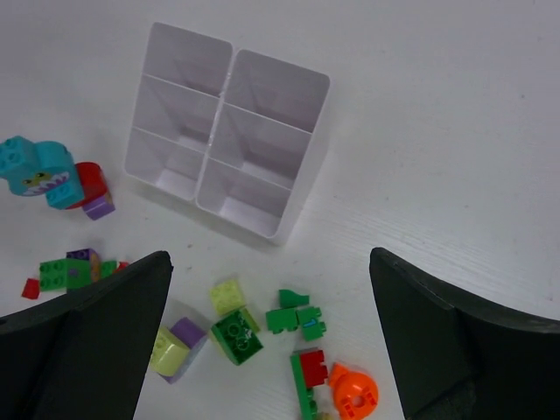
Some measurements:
Q1. camera to the white tray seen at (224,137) distance pls
A1. 35.9 centimeters

Q2. camera to the green lego seen at (290,299) distance pls
A2. 37.7 centimeters

Q3. camera to the green brick seen at (234,332) distance pls
A3. 35.6 centimeters

